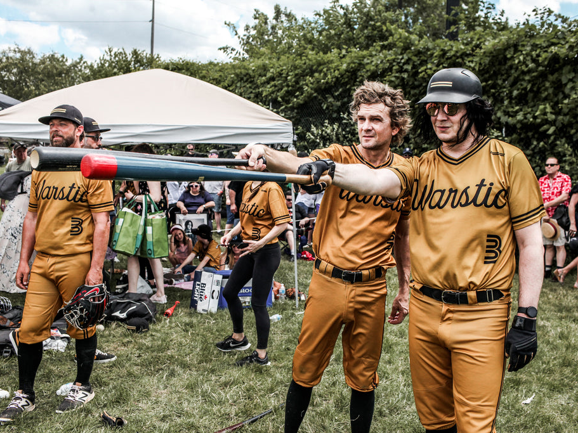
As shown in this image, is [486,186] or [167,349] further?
[167,349]

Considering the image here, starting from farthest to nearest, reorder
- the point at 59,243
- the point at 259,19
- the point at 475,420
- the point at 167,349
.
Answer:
1. the point at 259,19
2. the point at 167,349
3. the point at 59,243
4. the point at 475,420

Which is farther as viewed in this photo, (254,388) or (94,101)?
(94,101)

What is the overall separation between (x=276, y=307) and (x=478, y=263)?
4380mm

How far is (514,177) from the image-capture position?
2114 millimetres

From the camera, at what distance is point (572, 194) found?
7.01 metres

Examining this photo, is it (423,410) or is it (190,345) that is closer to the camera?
(423,410)

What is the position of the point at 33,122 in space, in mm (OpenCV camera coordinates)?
(-3637, -1336, 6379)

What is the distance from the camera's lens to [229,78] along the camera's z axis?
13.6m

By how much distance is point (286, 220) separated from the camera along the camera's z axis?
175 inches

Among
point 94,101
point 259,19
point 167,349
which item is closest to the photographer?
point 167,349

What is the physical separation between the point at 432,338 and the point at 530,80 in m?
8.01

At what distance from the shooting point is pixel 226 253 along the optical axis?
7.12 m

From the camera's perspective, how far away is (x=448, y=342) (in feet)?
6.96

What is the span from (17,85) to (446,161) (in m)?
55.3

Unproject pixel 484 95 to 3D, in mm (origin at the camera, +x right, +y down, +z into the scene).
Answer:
(3926, -2435, 8952)

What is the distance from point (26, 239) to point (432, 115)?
3223 mm

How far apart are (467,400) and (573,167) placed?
26.0 ft

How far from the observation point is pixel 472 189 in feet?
7.06

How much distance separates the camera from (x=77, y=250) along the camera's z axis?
338 centimetres

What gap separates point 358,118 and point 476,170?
81cm

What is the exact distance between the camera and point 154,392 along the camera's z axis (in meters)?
3.90

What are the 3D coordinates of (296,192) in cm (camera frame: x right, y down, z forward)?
(19, -59, 1089)
